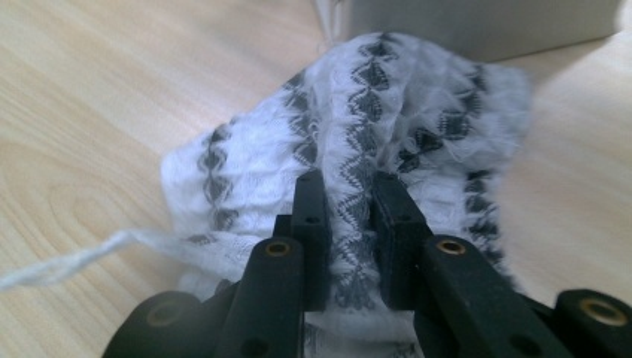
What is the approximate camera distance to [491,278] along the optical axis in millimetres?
60

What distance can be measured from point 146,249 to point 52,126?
8.8cm

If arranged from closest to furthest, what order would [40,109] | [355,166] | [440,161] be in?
1. [355,166]
2. [440,161]
3. [40,109]

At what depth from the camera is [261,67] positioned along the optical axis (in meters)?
0.159

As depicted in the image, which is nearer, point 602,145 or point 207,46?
point 602,145

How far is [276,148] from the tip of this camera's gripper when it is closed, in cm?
2.9

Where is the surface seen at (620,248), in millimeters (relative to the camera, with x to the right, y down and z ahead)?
(113, 26, 119)

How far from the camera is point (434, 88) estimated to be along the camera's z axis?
121 millimetres

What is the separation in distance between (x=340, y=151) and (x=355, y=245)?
0.027 metres

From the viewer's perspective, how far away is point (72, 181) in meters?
0.138

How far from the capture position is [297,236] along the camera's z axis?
7.5 centimetres

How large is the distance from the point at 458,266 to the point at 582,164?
0.110m

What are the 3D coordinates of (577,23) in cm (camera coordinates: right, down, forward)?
(11.9, -7.0, 14.6)

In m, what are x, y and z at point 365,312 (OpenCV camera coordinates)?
(0.013, 0.034, 0.081)

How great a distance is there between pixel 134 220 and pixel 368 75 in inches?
4.18

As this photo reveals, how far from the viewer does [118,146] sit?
144 millimetres

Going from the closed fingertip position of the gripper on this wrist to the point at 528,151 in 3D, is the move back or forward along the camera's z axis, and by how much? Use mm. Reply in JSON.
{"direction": "forward", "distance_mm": 20}

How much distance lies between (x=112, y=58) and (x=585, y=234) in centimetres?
22.6

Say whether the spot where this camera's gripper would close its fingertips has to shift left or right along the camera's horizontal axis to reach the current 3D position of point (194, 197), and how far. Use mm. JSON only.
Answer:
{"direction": "left", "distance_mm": 51}

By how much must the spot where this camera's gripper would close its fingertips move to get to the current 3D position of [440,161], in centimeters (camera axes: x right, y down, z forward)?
(3.6, -1.3, 0.5)

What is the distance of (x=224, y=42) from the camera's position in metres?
0.166

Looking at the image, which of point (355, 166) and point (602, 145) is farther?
point (602, 145)

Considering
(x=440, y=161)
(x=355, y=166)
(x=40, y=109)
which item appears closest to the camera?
(x=355, y=166)

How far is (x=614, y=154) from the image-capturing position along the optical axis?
13.4 cm

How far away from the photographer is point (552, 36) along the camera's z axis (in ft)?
0.487

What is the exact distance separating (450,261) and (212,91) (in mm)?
131
